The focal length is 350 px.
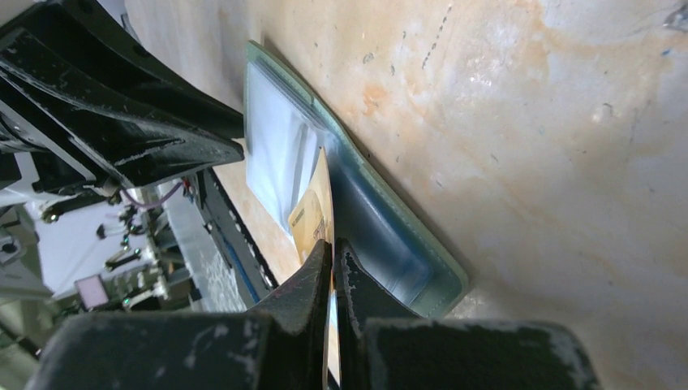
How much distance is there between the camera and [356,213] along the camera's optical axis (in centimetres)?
14.3

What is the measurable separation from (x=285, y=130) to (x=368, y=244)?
0.240 ft

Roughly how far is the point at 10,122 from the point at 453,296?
264mm

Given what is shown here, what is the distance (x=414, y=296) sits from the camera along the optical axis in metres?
0.128

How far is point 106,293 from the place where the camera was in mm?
3336

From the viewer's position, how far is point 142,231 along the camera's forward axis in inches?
114.34

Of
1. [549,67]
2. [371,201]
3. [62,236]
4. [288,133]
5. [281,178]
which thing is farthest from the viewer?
[62,236]

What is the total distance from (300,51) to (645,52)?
12.9 centimetres

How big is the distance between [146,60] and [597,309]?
0.249 m

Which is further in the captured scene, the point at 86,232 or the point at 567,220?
the point at 86,232

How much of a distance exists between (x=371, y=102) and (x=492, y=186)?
5.5cm

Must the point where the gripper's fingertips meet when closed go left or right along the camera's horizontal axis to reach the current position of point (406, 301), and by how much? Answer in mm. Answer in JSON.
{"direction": "right", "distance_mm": 27}

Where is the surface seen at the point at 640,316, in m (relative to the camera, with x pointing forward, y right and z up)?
(0.076, 0.065, -0.026)

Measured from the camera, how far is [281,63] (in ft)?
0.561

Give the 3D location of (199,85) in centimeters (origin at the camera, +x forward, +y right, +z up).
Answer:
(32.4, -13.5, 10.3)

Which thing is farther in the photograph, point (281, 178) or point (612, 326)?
point (281, 178)

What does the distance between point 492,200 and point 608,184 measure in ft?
0.096

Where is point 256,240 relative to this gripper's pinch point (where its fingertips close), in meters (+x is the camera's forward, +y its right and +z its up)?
(0.168, -0.075, -0.018)

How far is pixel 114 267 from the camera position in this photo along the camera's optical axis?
2.785 meters

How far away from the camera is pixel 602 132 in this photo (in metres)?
0.072

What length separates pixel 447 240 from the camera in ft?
0.389

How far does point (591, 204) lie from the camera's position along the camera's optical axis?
78 mm

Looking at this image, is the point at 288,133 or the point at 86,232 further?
the point at 86,232

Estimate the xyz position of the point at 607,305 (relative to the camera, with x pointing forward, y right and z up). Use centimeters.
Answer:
(8.1, 6.2, -2.5)

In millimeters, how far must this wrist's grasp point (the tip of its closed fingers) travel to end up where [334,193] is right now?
22

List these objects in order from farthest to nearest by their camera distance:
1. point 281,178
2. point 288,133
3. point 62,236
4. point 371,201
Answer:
1. point 62,236
2. point 281,178
3. point 288,133
4. point 371,201

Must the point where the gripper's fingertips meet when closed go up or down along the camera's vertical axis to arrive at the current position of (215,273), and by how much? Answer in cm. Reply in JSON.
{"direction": "down", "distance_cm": 9.8}
